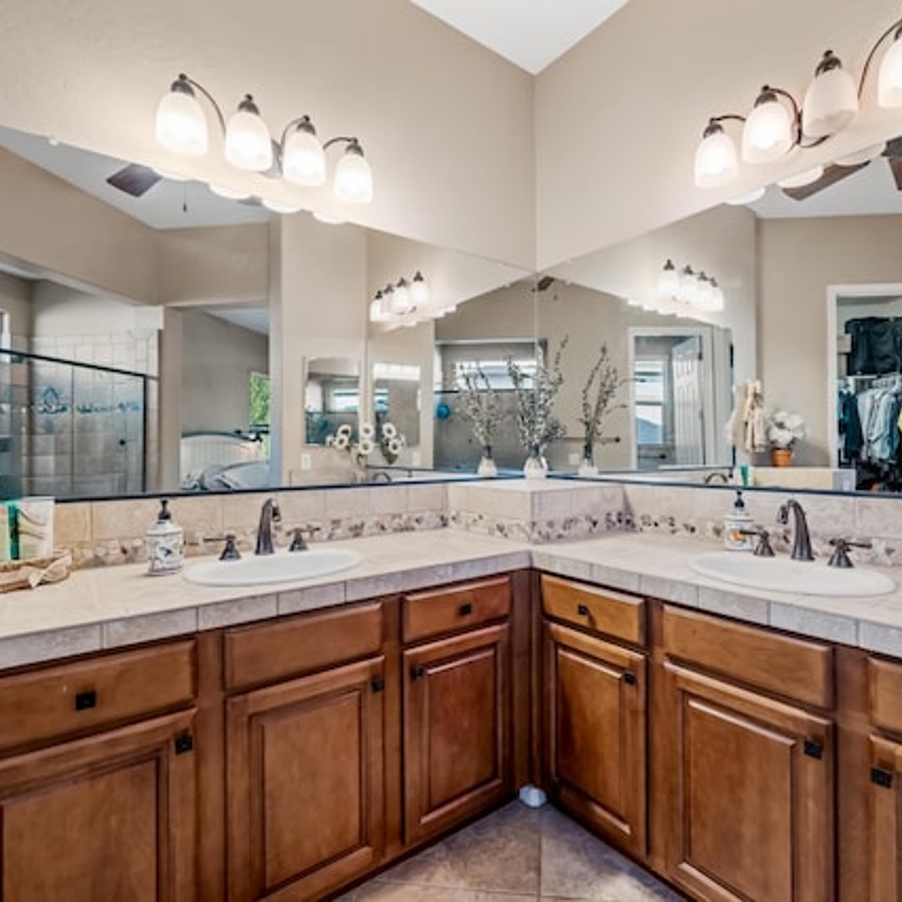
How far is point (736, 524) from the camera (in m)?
1.853
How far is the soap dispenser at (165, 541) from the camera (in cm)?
160.4
